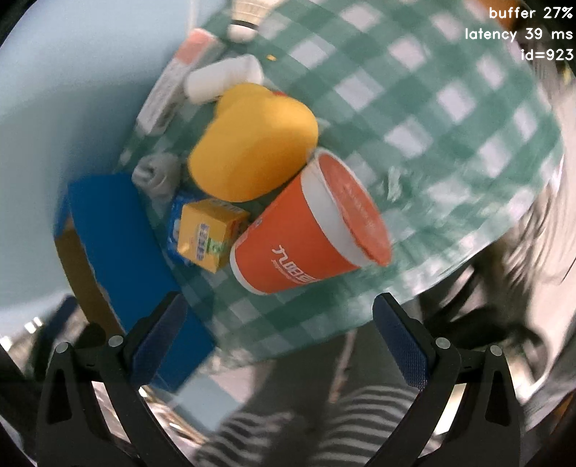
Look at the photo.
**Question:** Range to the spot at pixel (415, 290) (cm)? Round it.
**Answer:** 17

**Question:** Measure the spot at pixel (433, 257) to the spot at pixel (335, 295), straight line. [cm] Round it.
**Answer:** 10

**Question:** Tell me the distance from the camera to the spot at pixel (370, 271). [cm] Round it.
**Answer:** 19

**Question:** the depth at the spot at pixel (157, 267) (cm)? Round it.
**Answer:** 29

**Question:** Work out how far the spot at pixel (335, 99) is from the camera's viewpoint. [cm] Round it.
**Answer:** 15

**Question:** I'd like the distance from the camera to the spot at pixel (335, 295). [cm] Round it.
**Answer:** 21

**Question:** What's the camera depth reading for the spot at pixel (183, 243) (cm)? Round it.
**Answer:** 21

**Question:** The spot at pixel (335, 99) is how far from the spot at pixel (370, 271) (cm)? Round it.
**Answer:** 15

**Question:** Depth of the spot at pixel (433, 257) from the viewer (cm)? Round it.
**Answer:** 16

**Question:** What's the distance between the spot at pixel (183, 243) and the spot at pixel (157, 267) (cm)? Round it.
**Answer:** 12

